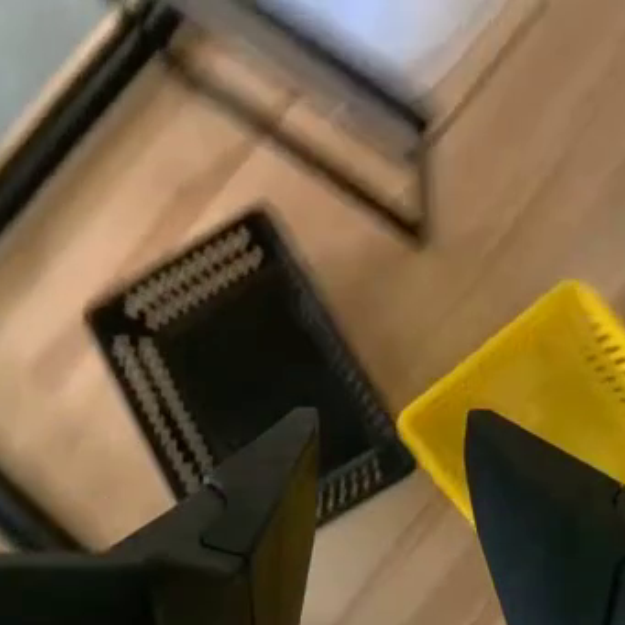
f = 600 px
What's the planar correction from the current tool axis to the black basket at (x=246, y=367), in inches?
2.8 inches to the left and 3.2 inches down
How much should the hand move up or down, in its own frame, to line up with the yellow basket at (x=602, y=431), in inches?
4.3 inches down
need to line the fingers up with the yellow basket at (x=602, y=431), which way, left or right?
Right
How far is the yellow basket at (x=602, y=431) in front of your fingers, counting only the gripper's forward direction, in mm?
198 millimeters
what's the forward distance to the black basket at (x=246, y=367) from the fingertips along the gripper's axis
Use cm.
22.7 centimeters
